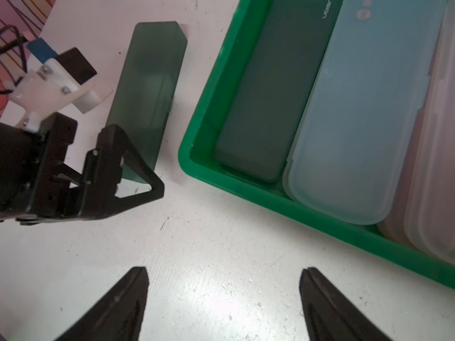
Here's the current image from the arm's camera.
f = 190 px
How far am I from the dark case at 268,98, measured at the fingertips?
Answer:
157mm
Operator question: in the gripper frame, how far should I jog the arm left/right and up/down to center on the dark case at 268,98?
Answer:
Right by 37mm; up by 63mm
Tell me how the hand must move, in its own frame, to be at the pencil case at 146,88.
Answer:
Left by 107mm; up by 66mm; forward by 197mm
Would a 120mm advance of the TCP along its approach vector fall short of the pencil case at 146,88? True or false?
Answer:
True
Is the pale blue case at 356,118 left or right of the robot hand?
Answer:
Right
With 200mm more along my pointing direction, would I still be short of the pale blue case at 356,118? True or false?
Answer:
False
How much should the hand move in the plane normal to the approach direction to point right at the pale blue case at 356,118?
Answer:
Right by 110mm; up by 51mm
